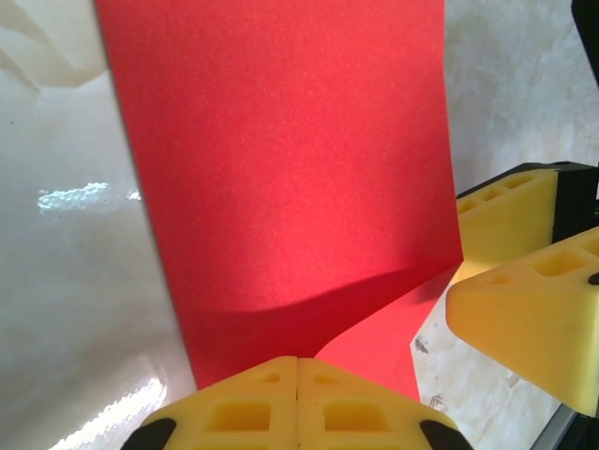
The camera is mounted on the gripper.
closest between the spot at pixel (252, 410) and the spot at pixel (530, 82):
The spot at pixel (252, 410).
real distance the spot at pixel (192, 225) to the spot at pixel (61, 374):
47 mm.
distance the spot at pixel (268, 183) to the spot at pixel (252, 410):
63 mm.
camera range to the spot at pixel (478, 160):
216 mm.
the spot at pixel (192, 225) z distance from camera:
106 mm.
